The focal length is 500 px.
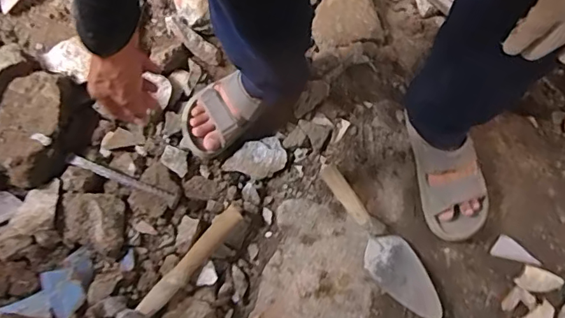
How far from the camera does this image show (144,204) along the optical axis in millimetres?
880

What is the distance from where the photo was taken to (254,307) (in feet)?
2.907

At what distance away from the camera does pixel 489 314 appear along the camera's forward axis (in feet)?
3.040

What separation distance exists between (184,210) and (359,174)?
1.113ft

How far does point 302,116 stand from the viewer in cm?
100.4

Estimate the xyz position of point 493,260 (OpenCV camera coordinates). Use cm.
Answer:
(37.8, 18.2, 95.4)

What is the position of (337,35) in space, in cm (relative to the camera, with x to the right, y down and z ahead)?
(11.0, -25.3, 101.5)

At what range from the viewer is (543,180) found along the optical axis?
1.019 meters

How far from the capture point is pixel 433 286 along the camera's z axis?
36.37 inches

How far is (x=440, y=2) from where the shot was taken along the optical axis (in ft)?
3.470

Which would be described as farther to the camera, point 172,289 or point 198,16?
point 198,16

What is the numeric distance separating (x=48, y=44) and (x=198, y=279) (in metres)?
0.573

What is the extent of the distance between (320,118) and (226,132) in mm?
198

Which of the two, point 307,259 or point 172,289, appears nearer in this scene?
point 172,289

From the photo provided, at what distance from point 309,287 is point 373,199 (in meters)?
0.205

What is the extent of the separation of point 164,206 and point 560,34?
644 millimetres

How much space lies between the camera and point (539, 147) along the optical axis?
102.8 cm

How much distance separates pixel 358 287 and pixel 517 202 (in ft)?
1.161

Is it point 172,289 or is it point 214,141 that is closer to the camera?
point 172,289

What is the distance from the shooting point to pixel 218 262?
88.6 centimetres

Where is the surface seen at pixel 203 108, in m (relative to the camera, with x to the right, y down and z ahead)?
(-0.153, -0.097, 0.937)
